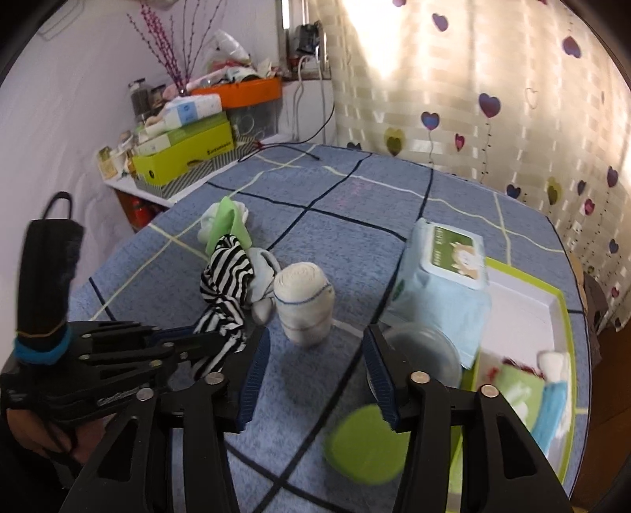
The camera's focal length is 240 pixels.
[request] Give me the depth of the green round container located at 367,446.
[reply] 9.9 cm
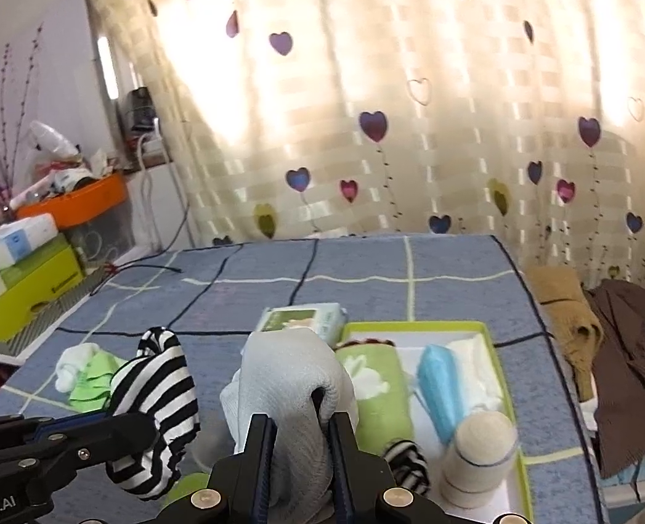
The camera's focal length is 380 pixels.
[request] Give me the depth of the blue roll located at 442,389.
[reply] 26.2 cm
